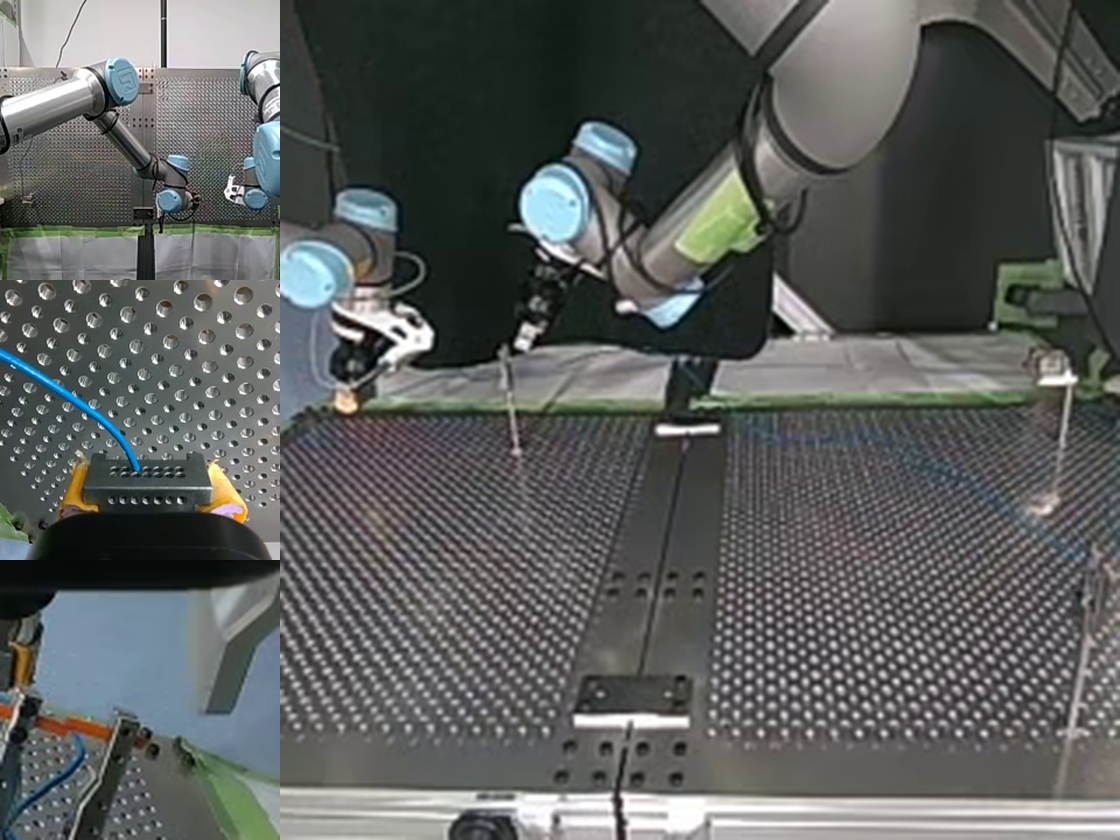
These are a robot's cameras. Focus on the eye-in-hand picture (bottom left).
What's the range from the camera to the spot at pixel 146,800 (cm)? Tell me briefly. In camera coordinates, the spot at pixel 146,800 has a depth of 58.2 cm.
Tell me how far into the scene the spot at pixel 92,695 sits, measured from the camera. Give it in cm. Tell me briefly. Looking through the camera, the spot at pixel 92,695 is about 79.2 cm away.
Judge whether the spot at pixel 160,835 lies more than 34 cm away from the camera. Yes
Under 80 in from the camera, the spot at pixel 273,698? Yes
